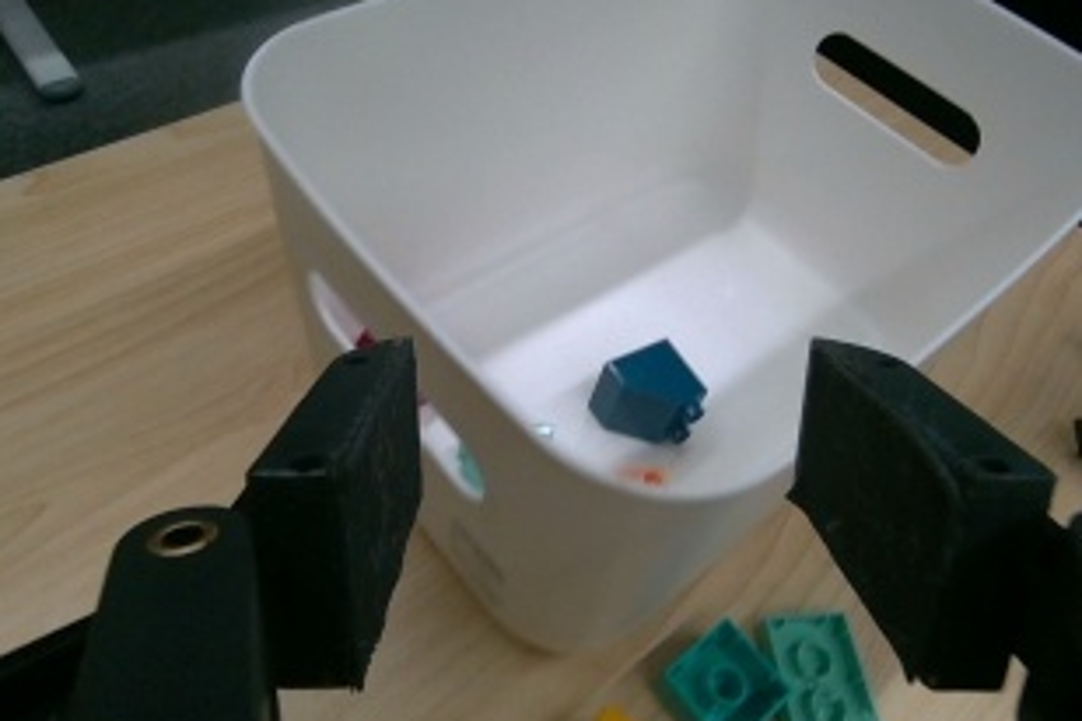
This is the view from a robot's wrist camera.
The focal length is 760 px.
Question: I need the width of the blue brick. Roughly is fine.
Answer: 4 cm

